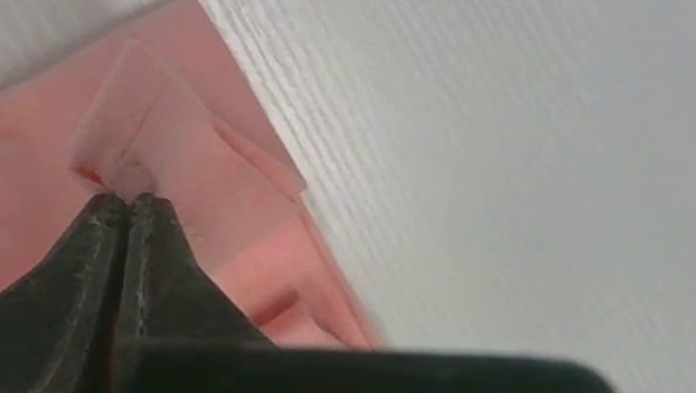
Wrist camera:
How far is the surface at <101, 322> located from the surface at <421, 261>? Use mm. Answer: Roughly 175 mm
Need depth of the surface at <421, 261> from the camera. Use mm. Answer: Roughly 256 mm
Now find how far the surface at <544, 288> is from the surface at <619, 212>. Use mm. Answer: Roughly 31 mm
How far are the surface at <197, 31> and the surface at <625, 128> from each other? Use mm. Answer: Roughly 129 mm
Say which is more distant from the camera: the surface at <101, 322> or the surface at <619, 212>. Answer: The surface at <619, 212>
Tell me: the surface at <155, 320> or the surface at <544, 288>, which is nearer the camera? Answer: The surface at <155, 320>
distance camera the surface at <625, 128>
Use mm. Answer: Roughly 262 mm
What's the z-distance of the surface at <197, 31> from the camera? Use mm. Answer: Roughly 213 mm
